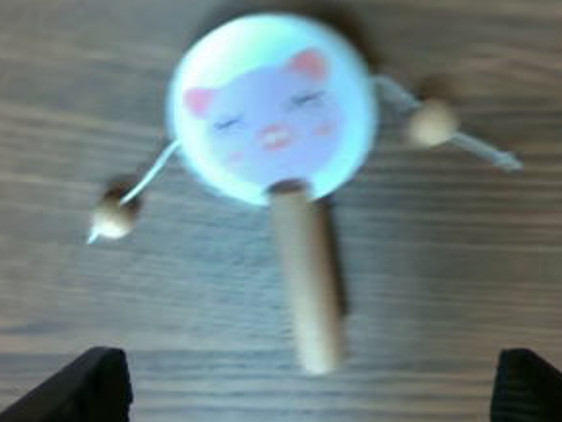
In this picture, how far from the camera is the wooden handle @ (299, 219)? A rough figure will do. Tell me briefly.
=> Maybe 16 centimetres.
is the wooden handle @ (299, 219) over 3.3 centimetres wide
(Y/N)
=> N
